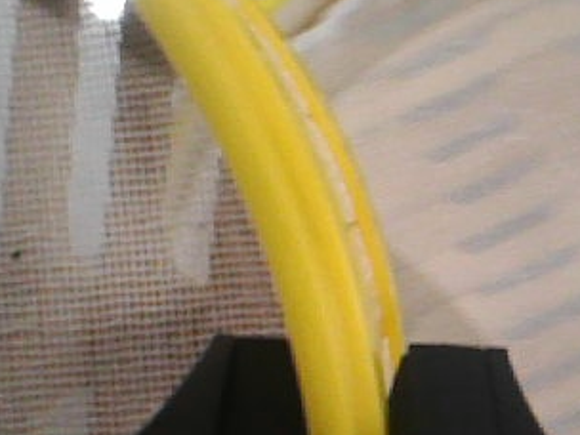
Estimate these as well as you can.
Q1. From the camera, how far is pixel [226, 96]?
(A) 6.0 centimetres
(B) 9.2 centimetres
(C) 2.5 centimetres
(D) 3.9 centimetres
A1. B

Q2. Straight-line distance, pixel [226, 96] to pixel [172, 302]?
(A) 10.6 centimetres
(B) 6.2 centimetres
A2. B

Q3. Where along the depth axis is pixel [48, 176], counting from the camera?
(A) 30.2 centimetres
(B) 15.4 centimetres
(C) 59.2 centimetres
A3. B

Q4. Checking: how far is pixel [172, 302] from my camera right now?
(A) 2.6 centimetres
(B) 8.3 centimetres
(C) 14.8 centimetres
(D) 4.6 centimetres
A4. C

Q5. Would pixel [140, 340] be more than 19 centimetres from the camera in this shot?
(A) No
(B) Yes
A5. A

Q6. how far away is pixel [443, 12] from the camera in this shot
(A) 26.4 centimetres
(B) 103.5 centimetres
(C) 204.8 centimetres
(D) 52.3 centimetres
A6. A

